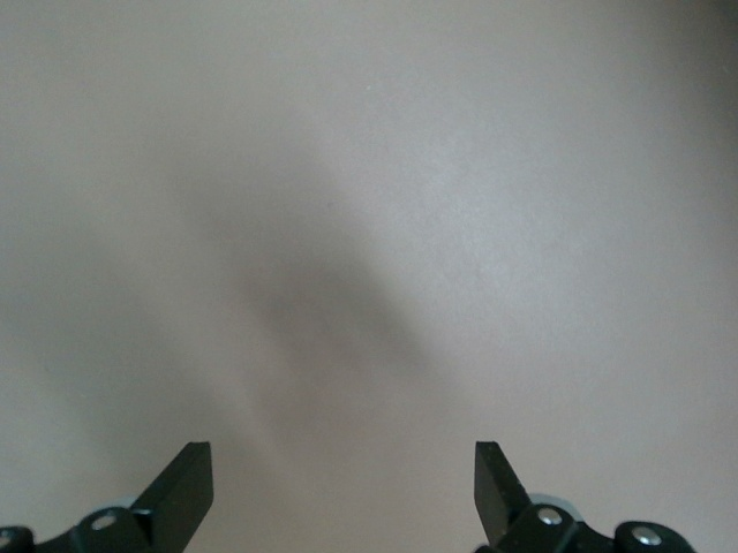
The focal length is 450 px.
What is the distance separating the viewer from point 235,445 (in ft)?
1.312

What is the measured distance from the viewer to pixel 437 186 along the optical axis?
36.5 centimetres

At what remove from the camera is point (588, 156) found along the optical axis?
13.96 inches

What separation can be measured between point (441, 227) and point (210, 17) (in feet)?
0.836

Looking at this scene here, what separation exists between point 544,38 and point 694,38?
11.2 cm

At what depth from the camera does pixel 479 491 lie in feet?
0.468

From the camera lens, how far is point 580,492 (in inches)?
15.15

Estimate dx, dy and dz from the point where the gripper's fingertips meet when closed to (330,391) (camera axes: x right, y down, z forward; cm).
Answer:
(-2.6, 3.3, 22.5)

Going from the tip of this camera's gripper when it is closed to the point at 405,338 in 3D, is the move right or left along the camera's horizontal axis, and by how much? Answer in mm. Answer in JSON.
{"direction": "right", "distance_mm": 38}

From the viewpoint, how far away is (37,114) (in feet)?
1.245

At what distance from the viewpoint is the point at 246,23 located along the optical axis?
36.0 centimetres

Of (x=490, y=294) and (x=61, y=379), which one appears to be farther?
(x=61, y=379)

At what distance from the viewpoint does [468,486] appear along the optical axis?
15.38 inches

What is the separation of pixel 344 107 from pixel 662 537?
34.4cm

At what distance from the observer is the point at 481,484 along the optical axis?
0.467 feet

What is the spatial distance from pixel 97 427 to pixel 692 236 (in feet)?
1.772

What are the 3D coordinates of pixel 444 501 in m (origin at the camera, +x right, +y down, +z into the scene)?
(0.064, 0.195, 0.393)

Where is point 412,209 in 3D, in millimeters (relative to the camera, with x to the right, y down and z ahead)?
(33, -60, 368)

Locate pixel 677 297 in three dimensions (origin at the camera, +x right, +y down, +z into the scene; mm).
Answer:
(249, 13, 362)

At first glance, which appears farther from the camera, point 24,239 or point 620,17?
point 24,239

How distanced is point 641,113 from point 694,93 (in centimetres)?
4.1

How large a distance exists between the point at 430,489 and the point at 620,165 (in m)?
0.315

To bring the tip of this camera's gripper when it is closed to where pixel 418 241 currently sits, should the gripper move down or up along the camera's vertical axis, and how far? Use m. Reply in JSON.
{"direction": "up", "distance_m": 0.096}

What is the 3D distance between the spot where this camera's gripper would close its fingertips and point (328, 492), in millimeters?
269

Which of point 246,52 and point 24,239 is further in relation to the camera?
point 24,239
